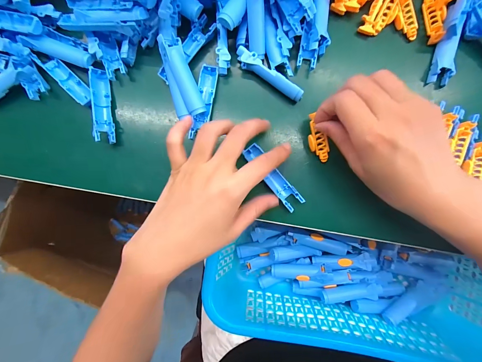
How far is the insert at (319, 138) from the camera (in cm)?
22.6
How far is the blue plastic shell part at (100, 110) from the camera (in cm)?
23.5
